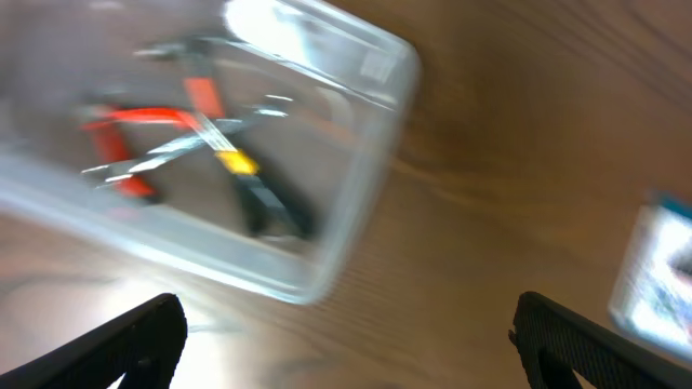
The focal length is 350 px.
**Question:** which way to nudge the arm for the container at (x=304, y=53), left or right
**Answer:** Left.

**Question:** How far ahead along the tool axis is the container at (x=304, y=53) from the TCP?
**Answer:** 27 centimetres.

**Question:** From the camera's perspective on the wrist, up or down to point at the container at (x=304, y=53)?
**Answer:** Up.

